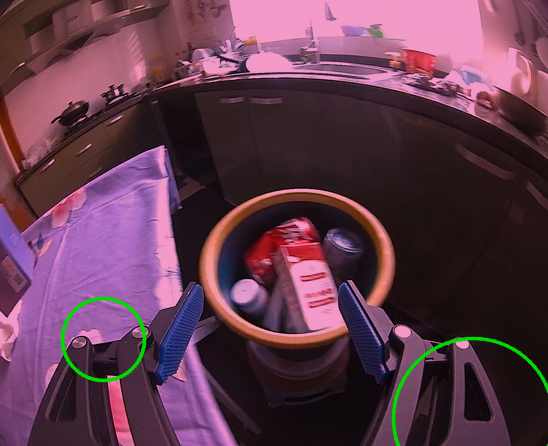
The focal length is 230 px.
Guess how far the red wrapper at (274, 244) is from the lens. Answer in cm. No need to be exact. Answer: 33 centimetres
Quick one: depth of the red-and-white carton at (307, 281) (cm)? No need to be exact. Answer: 27 centimetres
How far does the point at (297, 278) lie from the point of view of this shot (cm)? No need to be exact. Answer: 27 centimetres
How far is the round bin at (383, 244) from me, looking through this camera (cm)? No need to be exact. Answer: 25 centimetres
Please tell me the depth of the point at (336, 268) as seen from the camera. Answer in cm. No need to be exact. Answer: 29 centimetres
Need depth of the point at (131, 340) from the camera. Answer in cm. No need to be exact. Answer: 6 centimetres
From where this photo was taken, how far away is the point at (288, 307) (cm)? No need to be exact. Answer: 27 centimetres
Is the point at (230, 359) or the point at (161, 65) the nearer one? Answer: The point at (230, 359)
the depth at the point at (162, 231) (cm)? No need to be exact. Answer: 25 centimetres
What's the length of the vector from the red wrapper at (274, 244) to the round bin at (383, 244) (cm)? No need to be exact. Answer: 15 centimetres
